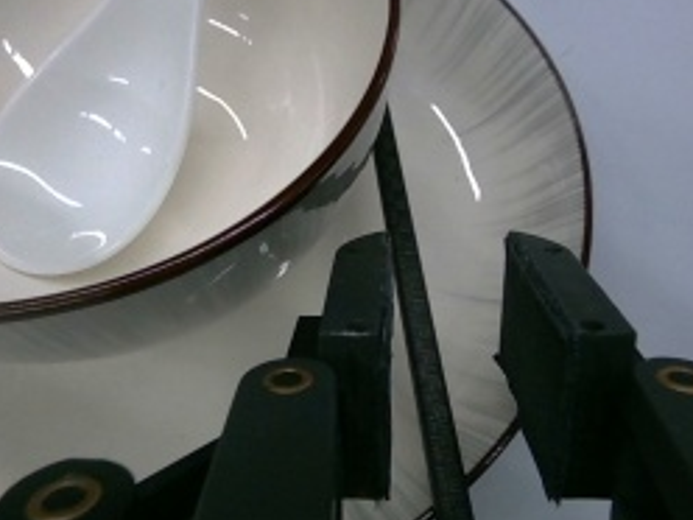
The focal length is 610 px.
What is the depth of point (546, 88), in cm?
15.1
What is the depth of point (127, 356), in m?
0.135
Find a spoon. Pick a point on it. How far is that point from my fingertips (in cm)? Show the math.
Where the fingertips would meet: pixel (443, 280), depth: about 11.2 cm
Spoon: pixel (85, 141), depth: about 12.1 cm
Ahead = object depth - fingertip depth = 12.1 - 11.2 = 0.9 cm
Right of the fingertips: about -7.1 cm
Down from the fingertips: about -2.7 cm
Total distance = sqrt(ahead^2 + right^2 + down^2) = sqrt(0.9^2 + (-7.1)^2 + (-2.7)^2) = 7.6 cm
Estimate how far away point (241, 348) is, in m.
0.142
